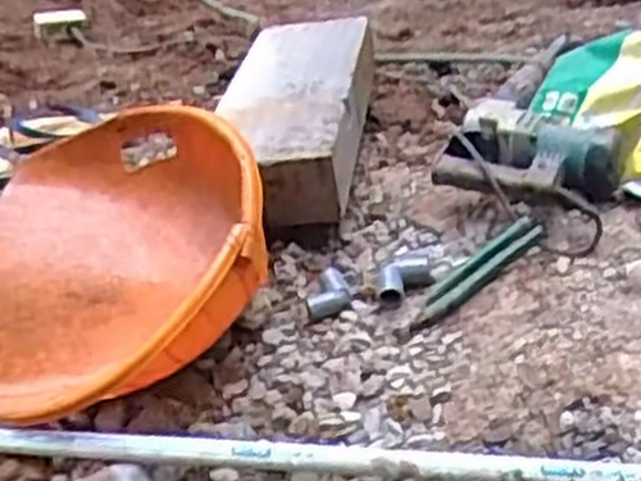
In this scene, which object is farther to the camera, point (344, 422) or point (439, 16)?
point (439, 16)

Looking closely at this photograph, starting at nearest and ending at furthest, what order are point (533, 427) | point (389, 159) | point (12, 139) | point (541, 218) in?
point (533, 427), point (541, 218), point (389, 159), point (12, 139)

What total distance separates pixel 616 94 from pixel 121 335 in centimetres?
77.5

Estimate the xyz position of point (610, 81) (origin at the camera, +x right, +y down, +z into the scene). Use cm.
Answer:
(42.9, -23.5, 136.8)

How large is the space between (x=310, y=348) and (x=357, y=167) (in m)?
0.405

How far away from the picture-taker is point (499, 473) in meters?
0.885

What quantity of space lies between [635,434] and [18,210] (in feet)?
2.687

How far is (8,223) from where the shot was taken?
1255mm

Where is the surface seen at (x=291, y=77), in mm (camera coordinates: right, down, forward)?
(-45, -261, 1528)

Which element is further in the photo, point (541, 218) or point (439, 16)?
point (439, 16)

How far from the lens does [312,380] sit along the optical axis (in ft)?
3.589

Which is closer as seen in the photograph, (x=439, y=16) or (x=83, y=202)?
(x=83, y=202)

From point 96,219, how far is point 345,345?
0.356m

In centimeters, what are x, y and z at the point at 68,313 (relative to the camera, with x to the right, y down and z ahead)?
(-29.9, 8.7, 115.4)

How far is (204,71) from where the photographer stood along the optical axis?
6.569 ft

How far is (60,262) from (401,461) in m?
0.517

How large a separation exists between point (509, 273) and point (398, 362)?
0.614 ft

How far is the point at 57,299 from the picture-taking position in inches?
45.62

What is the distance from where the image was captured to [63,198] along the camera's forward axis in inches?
48.99

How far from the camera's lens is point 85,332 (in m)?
1.136

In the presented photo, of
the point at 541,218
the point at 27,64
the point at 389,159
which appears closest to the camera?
the point at 541,218

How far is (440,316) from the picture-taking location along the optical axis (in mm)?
1142

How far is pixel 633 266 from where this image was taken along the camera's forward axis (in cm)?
117.9
